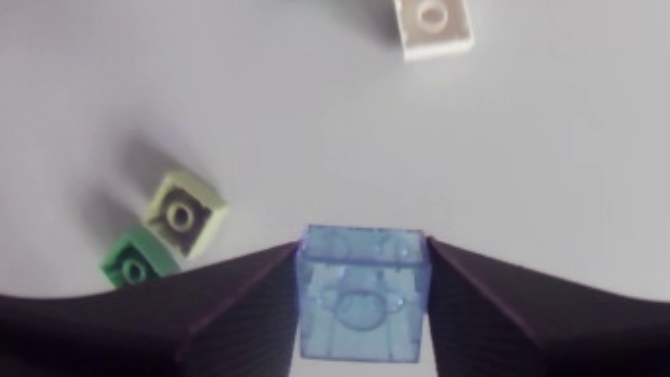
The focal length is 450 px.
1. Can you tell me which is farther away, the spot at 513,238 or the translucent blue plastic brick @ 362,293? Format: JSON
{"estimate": "spot at 513,238"}
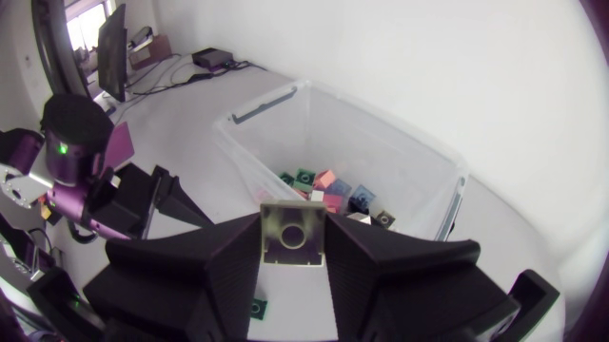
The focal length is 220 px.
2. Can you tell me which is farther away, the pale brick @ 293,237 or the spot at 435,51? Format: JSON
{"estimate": "spot at 435,51"}
